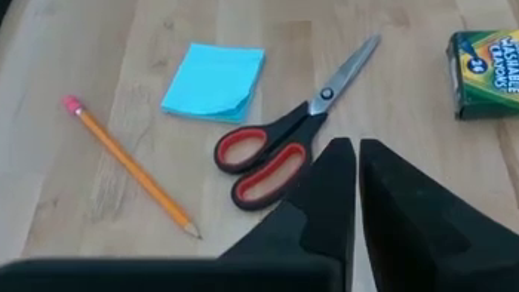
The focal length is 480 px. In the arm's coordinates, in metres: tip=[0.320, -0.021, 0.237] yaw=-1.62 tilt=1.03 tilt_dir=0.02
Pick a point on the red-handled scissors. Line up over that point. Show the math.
Red-handled scissors: at (275, 162)
Spot straight below the gripper: below the image
Offset right in the image ≈ -0.071 m
Offset up in the image ≈ 0.133 m
Image right, in the arm's axes = (cos(yaw), sin(yaw)) = (cos(-1.62), sin(-1.62)) = (-0.049, -0.999)
Image up, in the arm's axes = (-sin(yaw), cos(yaw)) = (0.999, -0.049)
Move = offset right · image right + offset up · image up = -0.071 · (-0.049, -0.999) + 0.133 · (0.999, -0.049) = (0.136, 0.064) m
New position = tip + move = (0.320, -0.021) + (0.136, 0.064) = (0.456, 0.043) m
Distance to move = √(0.136² + 0.064²) = 0.150 m
Lined up to begin with (within 0.02 m)? 0.150 ≥ 0.02, so no
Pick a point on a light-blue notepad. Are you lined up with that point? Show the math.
Light-blue notepad: at (209, 95)
Spot straight below the gripper: below the image
Offset right in the image ≈ -0.132 m
Offset up in the image ≈ 0.201 m
Image right, in the arm's axes = (cos(yaw), sin(yaw)) = (cos(-1.62), sin(-1.62)) = (-0.049, -0.999)
Image up, in the arm's axes = (-sin(yaw), cos(yaw)) = (0.999, -0.049)
Move = offset right · image right + offset up · image up = -0.132 · (-0.049, -0.999) + 0.201 · (0.999, -0.049) = (0.207, 0.122) m
New position = tip + move = (0.320, -0.021) + (0.207, 0.122) = (0.527, 0.101) m
Distance to move = √(0.207² + 0.122²) = 0.240 m
Lined up (within 0.02 m)? 0.240 ≥ 0.02, so no
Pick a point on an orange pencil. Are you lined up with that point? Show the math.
Orange pencil: at (74, 105)
Spot straight below the gripper: below the image
Offset right in the image ≈ -0.259 m
Offset up in the image ≈ 0.201 m
Image right, in the arm's axes = (cos(yaw), sin(yaw)) = (cos(-1.62), sin(-1.62)) = (-0.049, -0.999)
Image up, in the arm's axes = (-sin(yaw), cos(yaw)) = (0.999, -0.049)
Move = offset right · image right + offset up · image up = -0.259 · (-0.049, -0.999) + 0.201 · (0.999, -0.049) = (0.213, 0.249) m
New position = tip + move = (0.320, -0.021) + (0.213, 0.249) = (0.533, 0.228) m
Distance to move = √(0.213² + 0.249²) = 0.328 m
Lined up (within 0.02 m)? 0.328 ≥ 0.02, so no
